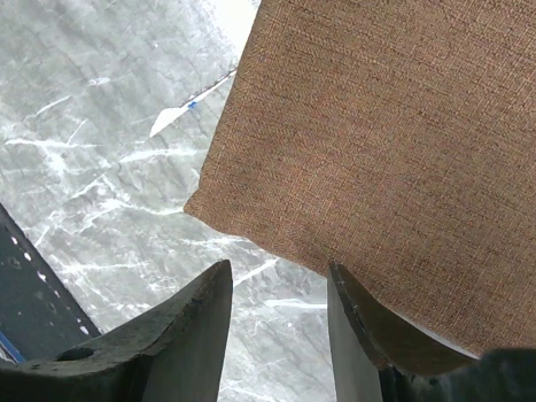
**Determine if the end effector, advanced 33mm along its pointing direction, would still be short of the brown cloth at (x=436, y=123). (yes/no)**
yes

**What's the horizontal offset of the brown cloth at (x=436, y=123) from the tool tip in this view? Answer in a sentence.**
To line the gripper up with the brown cloth at (x=436, y=123), it needs to move 2.3in to the right.

